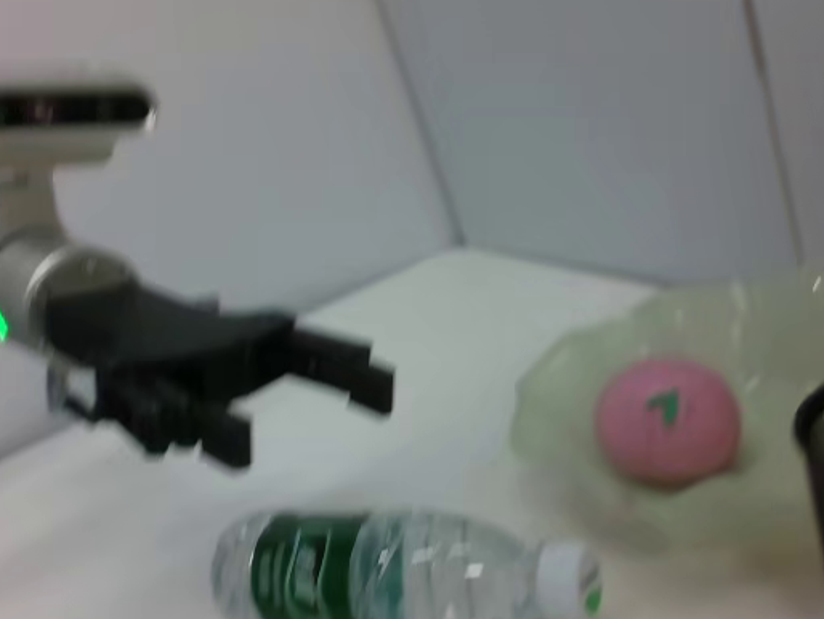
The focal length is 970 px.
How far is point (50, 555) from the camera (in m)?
0.628
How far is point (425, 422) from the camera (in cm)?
62.9
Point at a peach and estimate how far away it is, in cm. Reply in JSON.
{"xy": [666, 414], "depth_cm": 45.3}
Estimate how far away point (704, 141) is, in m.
0.604
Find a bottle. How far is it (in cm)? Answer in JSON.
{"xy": [403, 576], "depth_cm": 40.7}
